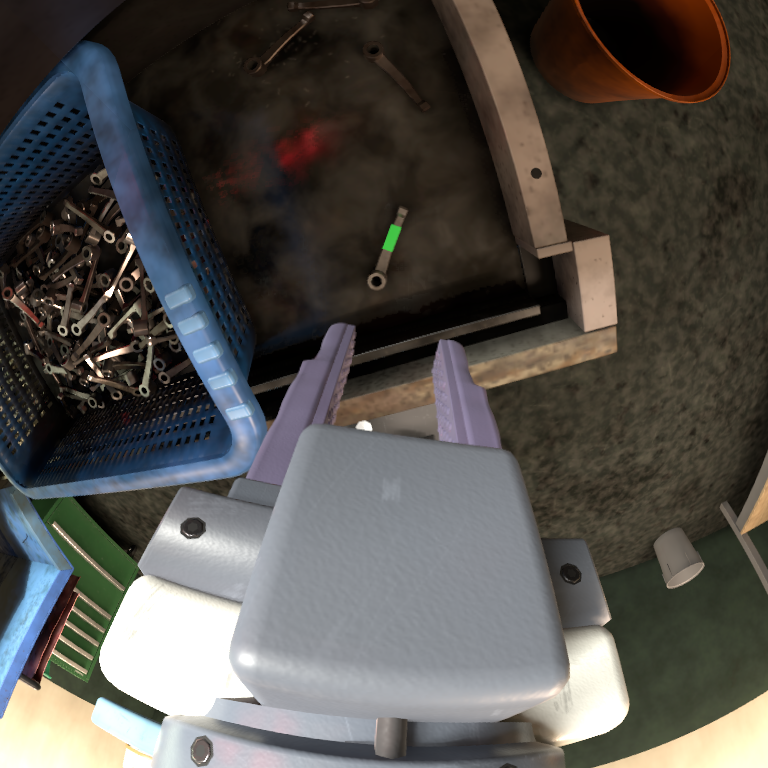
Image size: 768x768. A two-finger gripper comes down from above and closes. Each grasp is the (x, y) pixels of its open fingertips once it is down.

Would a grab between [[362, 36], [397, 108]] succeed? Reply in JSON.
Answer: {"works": true}

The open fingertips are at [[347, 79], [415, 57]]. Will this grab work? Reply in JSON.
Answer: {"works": false, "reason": "slips"}

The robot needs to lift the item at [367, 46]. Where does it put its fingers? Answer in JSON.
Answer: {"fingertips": [[373, 38], [389, 98]]}

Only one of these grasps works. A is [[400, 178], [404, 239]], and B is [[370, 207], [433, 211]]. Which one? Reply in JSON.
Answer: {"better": "B", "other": "slips"}

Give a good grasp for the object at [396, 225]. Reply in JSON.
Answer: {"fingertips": [[370, 293], [409, 197]]}

